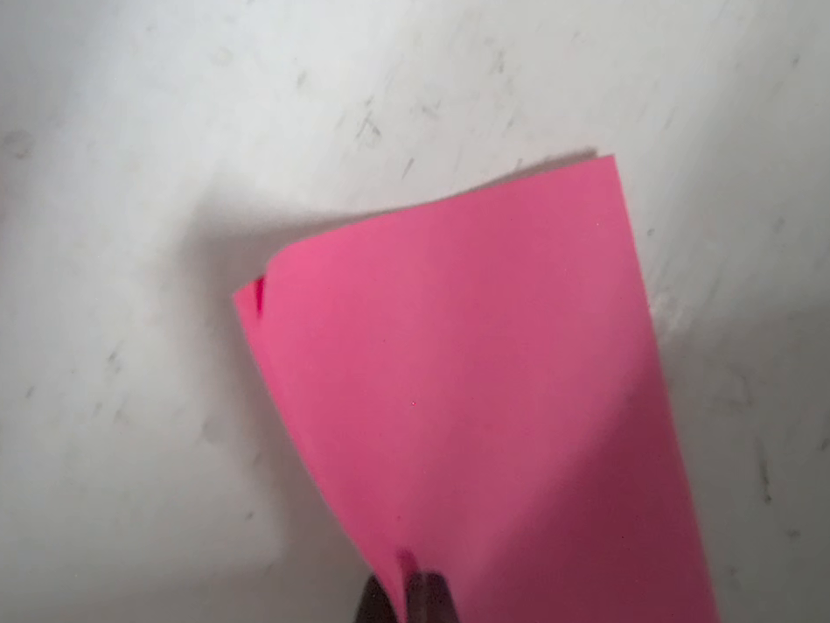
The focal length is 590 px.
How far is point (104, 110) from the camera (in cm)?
8.3
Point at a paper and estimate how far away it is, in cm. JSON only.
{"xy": [455, 345], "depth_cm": 9.0}
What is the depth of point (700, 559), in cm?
9.7
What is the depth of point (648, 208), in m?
0.09
